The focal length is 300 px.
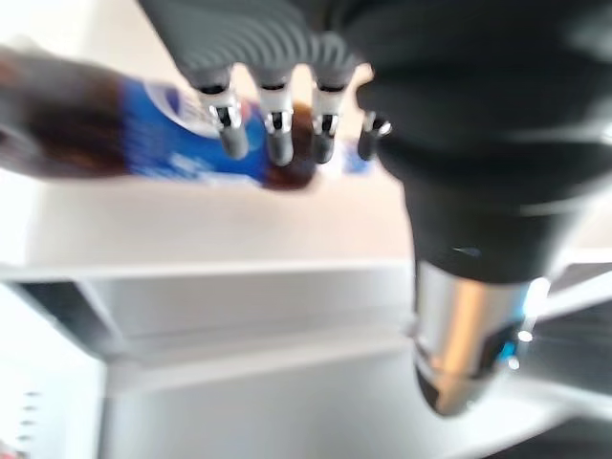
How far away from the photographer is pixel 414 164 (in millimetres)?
68

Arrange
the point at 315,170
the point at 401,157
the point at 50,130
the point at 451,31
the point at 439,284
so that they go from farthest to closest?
the point at 315,170
the point at 50,130
the point at 439,284
the point at 401,157
the point at 451,31

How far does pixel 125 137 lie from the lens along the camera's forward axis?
0.469ft

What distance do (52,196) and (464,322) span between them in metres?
0.282

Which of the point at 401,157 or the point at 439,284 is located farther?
the point at 439,284

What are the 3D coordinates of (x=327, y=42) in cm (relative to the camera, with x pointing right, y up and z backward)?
(0.3, 4.5, -6.6)

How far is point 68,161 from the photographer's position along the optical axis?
0.468 feet

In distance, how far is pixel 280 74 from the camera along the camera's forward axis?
96 millimetres

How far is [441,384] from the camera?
0.132m

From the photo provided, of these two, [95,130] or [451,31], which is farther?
[95,130]

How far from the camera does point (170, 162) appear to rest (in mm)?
155

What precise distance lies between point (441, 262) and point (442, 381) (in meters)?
0.068

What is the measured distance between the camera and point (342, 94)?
4.40 inches

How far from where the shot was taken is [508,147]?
58 millimetres

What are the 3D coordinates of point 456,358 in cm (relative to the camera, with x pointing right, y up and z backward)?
(5.6, -4.4, -11.7)

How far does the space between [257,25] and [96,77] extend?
0.363ft

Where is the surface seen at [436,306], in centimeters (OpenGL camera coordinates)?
(4.3, -2.1, -10.4)

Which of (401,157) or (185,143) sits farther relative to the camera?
(185,143)

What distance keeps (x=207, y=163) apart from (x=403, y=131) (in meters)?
0.122

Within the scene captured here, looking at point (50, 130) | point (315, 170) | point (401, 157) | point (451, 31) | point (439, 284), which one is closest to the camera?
point (451, 31)

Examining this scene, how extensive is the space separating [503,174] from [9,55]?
181 mm

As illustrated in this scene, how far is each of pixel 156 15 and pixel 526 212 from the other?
3.65 inches

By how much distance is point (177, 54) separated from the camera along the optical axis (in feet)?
0.256
